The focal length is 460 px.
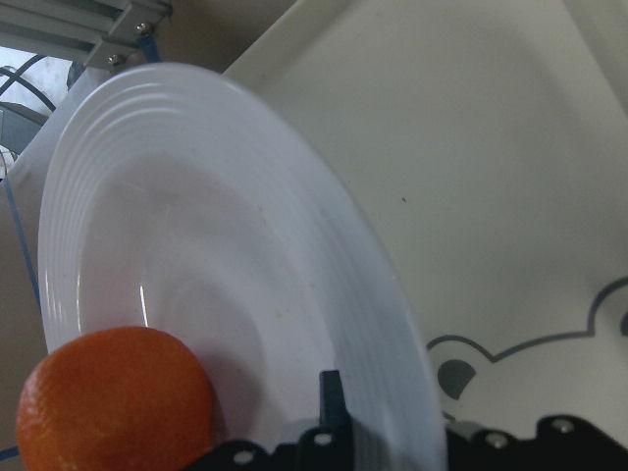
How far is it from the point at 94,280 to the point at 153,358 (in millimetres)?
50

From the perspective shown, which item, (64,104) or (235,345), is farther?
(64,104)

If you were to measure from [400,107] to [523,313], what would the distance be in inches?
3.63

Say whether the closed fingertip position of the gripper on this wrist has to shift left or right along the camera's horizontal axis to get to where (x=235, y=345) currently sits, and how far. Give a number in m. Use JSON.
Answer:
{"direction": "left", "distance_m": 0.044}

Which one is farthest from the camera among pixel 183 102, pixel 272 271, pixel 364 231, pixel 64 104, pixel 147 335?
pixel 64 104

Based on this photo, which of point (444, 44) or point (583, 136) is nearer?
point (583, 136)

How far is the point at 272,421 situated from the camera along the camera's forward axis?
17.7cm

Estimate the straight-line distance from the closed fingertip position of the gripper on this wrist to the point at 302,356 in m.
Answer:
0.02

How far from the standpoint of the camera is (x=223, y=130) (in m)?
0.14

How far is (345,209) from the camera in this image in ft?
0.38

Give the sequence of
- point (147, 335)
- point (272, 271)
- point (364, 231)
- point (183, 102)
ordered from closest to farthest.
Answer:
point (364, 231), point (183, 102), point (272, 271), point (147, 335)

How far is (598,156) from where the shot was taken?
0.15 meters

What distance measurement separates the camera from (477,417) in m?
0.18

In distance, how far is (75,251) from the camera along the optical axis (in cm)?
19.4

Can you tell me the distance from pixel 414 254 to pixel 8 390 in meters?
0.48

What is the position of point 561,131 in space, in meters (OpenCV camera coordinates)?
(0.082, -0.035, 0.153)

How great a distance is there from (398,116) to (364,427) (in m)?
0.12

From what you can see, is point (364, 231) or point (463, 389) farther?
point (463, 389)

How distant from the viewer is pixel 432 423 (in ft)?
0.32

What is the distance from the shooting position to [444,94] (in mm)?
175

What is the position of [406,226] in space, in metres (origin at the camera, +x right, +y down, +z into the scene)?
(0.037, -0.004, 0.188)

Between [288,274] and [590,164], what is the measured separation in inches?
4.17

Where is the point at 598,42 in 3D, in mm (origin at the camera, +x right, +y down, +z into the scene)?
(90, -61, 144)

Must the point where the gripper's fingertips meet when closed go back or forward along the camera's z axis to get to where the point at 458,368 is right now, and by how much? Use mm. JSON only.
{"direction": "forward", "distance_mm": 21}

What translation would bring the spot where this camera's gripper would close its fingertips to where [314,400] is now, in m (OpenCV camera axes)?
(-0.012, 0.001, 0.003)

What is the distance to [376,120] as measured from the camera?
0.630ft

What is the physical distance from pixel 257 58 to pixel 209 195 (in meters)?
0.10
